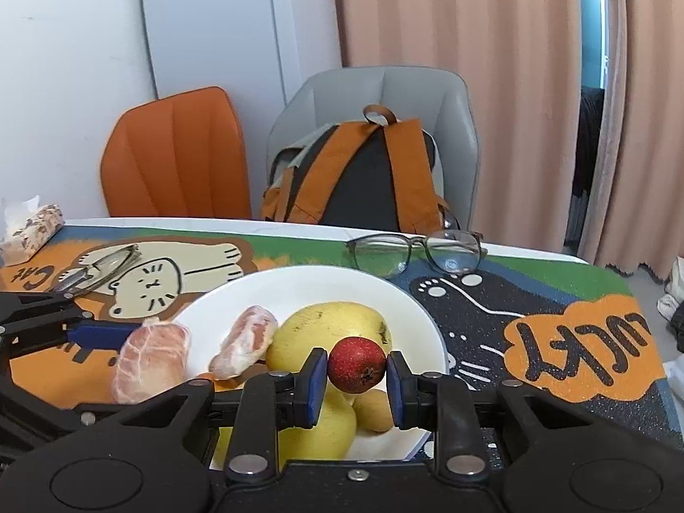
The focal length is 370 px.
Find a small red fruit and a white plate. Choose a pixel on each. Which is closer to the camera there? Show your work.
Small red fruit: at (357, 361), depth: about 13.8 cm
White plate: at (288, 289), depth: about 29.5 cm
Comparison: 13.8 < 29.5
Answer: small red fruit
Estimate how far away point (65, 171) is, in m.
0.763
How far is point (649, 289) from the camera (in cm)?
130.6
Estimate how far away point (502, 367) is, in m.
0.249
